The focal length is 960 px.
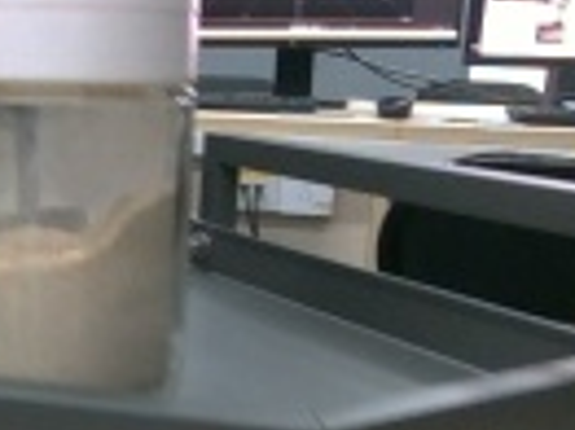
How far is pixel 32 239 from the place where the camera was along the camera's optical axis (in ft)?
0.69

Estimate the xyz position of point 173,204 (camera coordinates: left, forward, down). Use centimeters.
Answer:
(2.7, 22.8, -0.3)

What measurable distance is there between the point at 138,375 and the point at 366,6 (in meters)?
1.75

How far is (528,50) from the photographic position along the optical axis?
184.6 cm

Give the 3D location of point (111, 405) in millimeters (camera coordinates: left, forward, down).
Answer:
(34, 179, 37)

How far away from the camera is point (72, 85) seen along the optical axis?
20.6 cm

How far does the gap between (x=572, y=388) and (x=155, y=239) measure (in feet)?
0.31

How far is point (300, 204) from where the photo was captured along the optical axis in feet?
5.28

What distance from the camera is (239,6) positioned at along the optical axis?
6.357 feet

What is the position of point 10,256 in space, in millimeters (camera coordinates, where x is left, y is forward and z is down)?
(62, 210, 9)

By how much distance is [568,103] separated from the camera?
6.250ft

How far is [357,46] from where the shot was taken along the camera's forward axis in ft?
6.33

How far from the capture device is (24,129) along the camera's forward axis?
8.12 inches

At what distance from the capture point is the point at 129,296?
21.8 cm

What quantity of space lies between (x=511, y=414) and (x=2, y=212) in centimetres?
11.5
